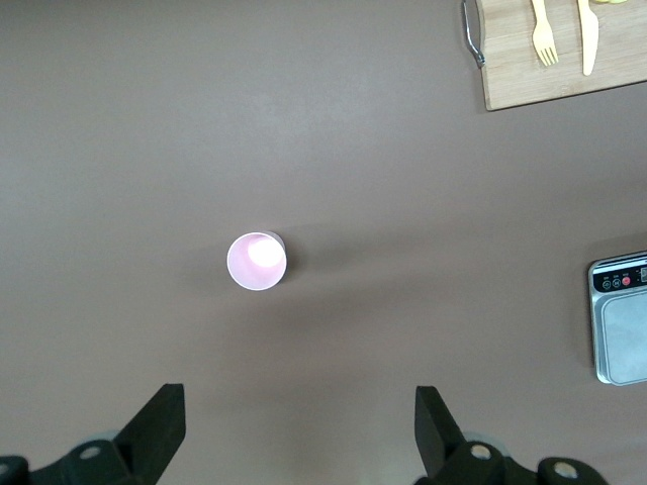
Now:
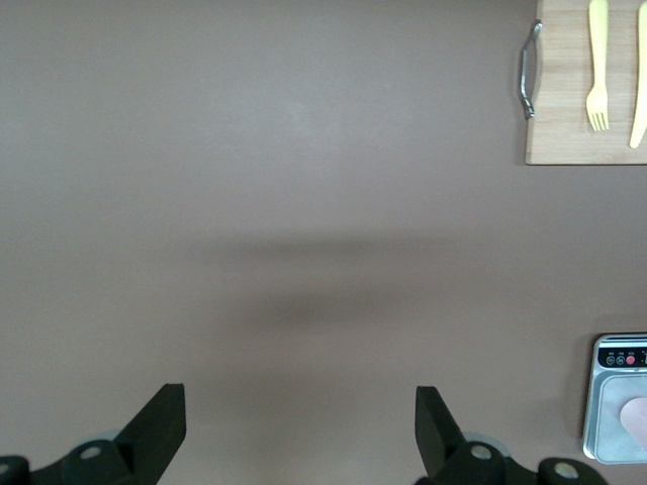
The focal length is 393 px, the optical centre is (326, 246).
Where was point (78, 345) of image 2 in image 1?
[103, 357]
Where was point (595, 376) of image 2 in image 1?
[595, 302]
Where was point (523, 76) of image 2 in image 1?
[467, 27]
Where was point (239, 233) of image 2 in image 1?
[230, 226]
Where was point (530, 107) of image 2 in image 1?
[480, 56]
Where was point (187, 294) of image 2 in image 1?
[193, 292]
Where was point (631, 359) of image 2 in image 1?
[626, 280]
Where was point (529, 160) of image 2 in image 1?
[489, 106]
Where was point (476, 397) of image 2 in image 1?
[484, 343]
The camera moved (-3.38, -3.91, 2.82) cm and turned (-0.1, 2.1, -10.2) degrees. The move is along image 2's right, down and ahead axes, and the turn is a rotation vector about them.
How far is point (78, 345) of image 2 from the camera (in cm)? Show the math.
Same point in image 1: (103, 357)
Lens distortion: small
With the camera's turn undone = (103, 357) rotated by (0.1, -2.1, 10.2) degrees = (67, 315)
Parallax in y = 315 − 345 = -30 px
Pixels from centre = 315 − 246 = 69 px
Depth = (focal length × move down − pixels from centre × move ahead) ÷ parallax = (393 × (-3.91) − 69 × 2.82) ÷ (-30) = (-1536.63 − 194.58) ÷ (-30) = -1731.21 ÷ (-30) = 57.7 cm
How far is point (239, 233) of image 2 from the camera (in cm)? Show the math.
Same point in image 1: (230, 226)
Lens distortion: small
With the camera's turn undone = (230, 226) rotated by (0.1, -2.1, 10.2) degrees = (220, 207)
Parallax in y = 207 − 233 = -26 px
Pixels from centre = 207 − 246 = -39 px
Depth = (focal length × move down − pixels from centre × move ahead) ÷ parallax = (393 × (-3.91) − (-39) × 2.82) ÷ (-26) = (-1536.63 − (-109.98)) ÷ (-26) = -1426.65 ÷ (-26) = 54.9 cm
